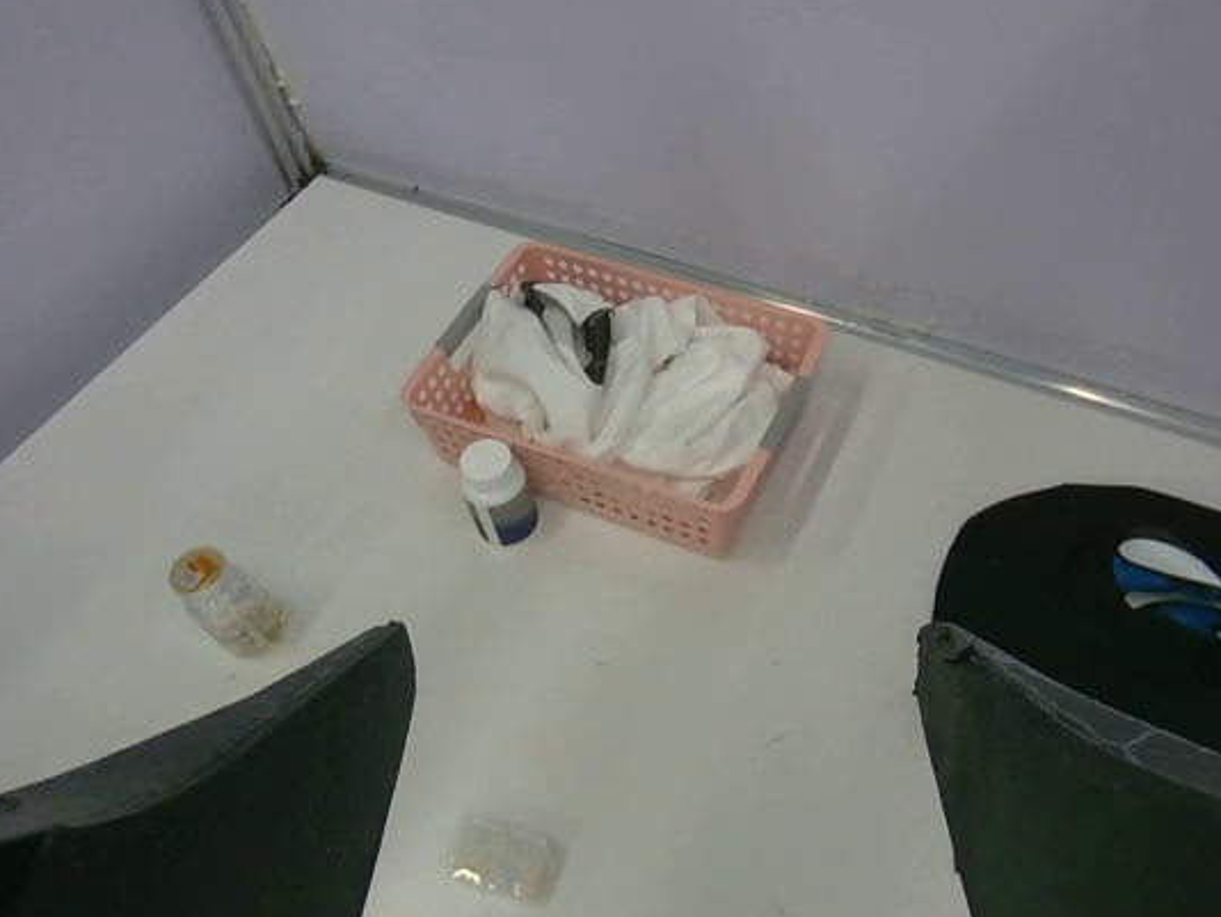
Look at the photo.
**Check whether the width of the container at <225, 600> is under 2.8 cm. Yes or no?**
No

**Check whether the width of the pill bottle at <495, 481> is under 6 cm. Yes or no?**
Yes

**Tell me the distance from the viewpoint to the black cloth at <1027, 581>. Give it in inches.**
Approximately 25.0 in.

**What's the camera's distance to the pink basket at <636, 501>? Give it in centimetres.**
The depth is 67.8 cm.

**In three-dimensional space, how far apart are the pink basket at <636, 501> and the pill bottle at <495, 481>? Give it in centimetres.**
Roughly 10.6 cm in a straight line.

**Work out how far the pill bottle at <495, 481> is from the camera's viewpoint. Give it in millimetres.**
Looks like 654 mm.

